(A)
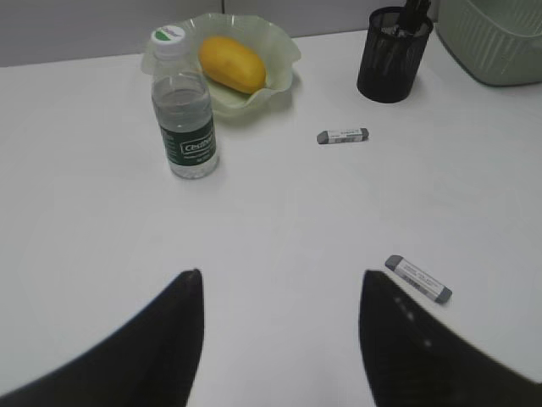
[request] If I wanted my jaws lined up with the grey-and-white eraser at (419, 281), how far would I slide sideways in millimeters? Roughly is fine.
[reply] Right 140mm.
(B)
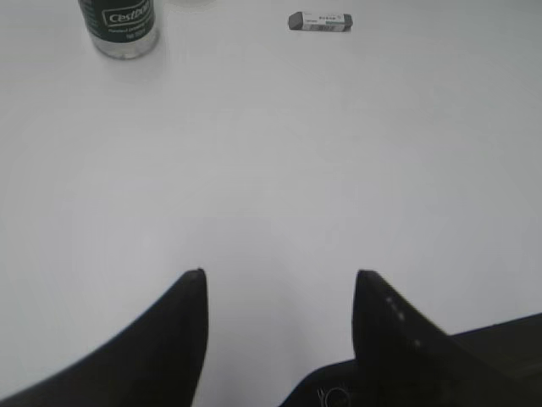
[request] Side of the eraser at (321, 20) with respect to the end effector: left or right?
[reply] Right.
